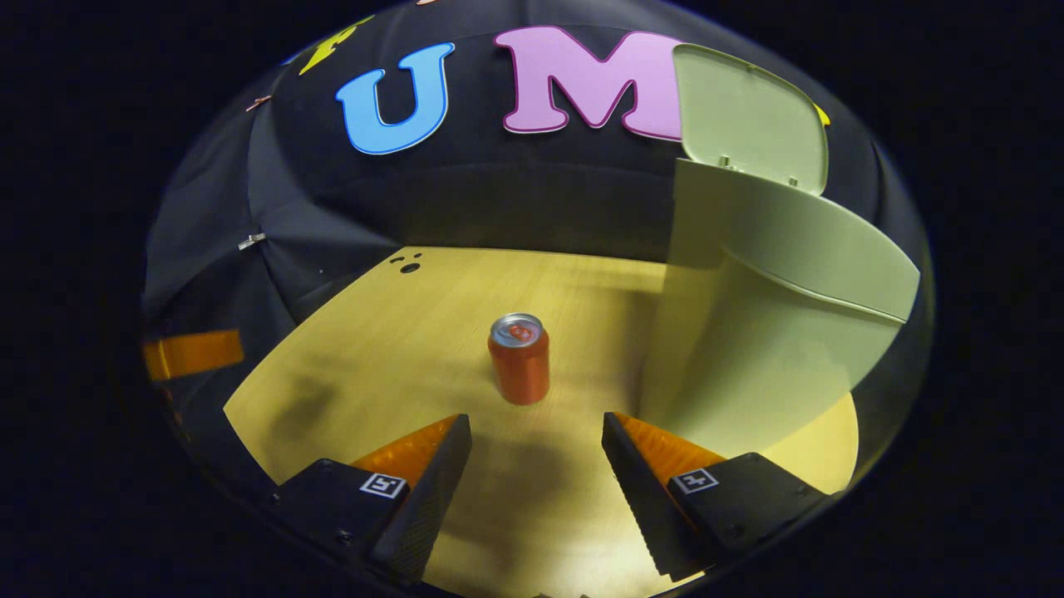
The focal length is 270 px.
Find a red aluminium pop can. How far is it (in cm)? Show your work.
Position in the image: (519, 341)
Endpoints: (492, 359), (548, 359)
Apparent span = 548 − 492 = 56 px
Physical span ≈ 5.6 cm
Distance from the camera = focal length × physical span / apparent span = 270 × 5.6 / 56 = 27.0 cm
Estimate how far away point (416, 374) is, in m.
0.35
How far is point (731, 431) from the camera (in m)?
0.14
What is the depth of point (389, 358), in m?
0.38
